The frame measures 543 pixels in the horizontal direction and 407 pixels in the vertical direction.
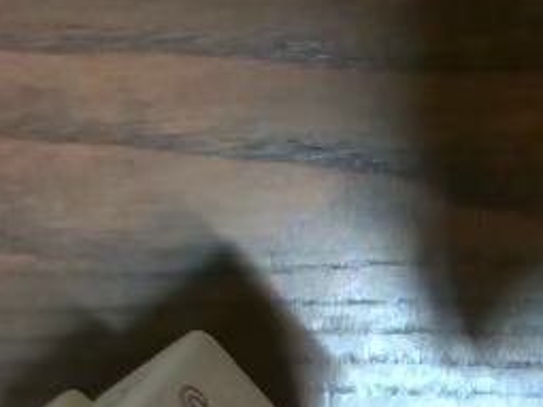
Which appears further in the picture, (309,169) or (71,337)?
(71,337)

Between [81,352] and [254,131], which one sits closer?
[254,131]

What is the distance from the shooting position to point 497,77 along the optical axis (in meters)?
0.093

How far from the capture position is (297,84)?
10.3 centimetres

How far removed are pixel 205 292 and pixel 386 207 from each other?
35 millimetres

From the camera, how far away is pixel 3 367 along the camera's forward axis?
0.457 ft

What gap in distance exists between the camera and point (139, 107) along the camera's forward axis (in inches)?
4.46

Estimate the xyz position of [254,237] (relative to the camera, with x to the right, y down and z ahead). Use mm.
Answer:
(-2, 6, 113)

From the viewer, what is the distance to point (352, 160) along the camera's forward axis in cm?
10.4

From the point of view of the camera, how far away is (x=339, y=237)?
10.9 centimetres

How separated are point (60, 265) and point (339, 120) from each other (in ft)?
0.187

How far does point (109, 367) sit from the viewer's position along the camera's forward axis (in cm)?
13.1

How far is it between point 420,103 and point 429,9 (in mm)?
13

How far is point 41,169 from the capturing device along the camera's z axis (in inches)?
4.82

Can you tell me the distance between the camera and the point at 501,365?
105 millimetres

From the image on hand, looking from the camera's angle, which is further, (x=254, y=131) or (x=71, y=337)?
(x=71, y=337)

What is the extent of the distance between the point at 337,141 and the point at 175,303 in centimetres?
4.1

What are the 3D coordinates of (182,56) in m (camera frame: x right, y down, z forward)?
(-0.012, -0.021, 0.108)

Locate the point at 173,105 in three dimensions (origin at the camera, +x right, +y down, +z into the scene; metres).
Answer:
(-0.014, -0.015, 0.111)

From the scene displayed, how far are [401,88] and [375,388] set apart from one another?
0.050m

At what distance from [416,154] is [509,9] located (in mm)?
24
